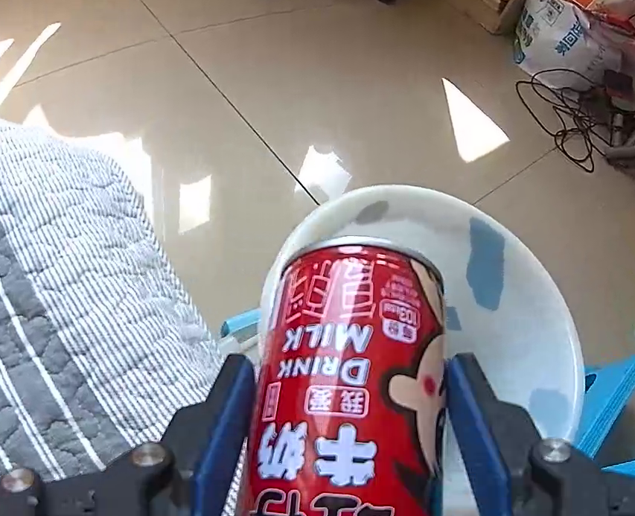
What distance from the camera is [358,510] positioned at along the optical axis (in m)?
0.083

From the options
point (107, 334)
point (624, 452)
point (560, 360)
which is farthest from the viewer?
point (624, 452)

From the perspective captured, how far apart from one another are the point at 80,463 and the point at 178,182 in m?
0.480

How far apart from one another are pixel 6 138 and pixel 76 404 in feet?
0.627

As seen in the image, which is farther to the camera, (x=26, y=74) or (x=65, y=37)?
(x=65, y=37)

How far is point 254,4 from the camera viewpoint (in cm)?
90.1

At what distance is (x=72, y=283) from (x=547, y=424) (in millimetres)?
272

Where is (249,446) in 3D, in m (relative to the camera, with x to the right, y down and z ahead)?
(-0.017, 0.045, 0.102)

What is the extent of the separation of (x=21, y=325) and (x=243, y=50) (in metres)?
0.737

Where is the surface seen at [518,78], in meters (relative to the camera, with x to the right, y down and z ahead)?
(0.516, -0.467, 1.042)

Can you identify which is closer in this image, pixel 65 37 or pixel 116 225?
pixel 116 225

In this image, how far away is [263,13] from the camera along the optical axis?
88.4 centimetres

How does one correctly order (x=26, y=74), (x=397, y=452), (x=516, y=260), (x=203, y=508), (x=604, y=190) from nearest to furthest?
(x=203, y=508)
(x=397, y=452)
(x=516, y=260)
(x=26, y=74)
(x=604, y=190)

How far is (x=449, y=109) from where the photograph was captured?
34.02 inches

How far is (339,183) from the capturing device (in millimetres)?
680

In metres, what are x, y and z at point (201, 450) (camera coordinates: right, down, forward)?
(-0.023, 0.037, 0.080)

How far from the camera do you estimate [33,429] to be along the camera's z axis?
17.6cm

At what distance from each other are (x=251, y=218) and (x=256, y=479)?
0.530 meters

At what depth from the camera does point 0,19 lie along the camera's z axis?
0.699 m

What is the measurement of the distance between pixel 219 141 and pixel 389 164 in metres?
0.275

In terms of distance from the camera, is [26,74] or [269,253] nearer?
[269,253]

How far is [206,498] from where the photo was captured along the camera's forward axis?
0.073m

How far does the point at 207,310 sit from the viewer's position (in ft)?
1.728
